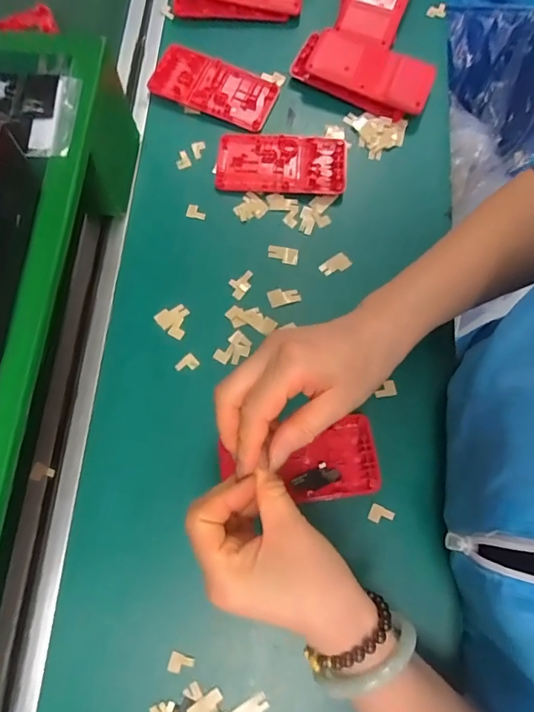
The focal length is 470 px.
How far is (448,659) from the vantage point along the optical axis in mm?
340

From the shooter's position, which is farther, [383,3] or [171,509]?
[171,509]

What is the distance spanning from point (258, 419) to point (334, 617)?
111 millimetres

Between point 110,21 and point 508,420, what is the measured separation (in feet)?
2.19

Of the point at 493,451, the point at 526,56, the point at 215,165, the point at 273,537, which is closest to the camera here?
the point at 273,537

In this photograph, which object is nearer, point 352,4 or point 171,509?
point 352,4

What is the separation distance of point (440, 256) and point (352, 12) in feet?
1.02

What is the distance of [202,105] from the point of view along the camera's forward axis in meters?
0.47

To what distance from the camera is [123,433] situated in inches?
28.95

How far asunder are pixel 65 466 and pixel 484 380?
319 millimetres

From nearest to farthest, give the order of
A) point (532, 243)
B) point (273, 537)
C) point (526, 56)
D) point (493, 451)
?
point (273, 537) < point (493, 451) < point (532, 243) < point (526, 56)

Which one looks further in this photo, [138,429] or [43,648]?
[138,429]

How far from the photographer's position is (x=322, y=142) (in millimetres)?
455

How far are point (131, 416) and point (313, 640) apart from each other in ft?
1.73

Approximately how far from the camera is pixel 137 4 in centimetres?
50.3

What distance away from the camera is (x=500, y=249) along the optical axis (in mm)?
333

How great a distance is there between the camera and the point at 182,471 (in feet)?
2.54

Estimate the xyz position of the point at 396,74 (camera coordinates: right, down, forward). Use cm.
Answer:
(12.6, -27.4, 46.1)

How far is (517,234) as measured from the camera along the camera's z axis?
0.33 metres

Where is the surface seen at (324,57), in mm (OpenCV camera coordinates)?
(56, -290, 461)

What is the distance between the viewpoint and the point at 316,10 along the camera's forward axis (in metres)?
0.52

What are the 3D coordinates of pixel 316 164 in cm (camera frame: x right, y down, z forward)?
(4.7, -18.3, 45.3)

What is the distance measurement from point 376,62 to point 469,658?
0.52m
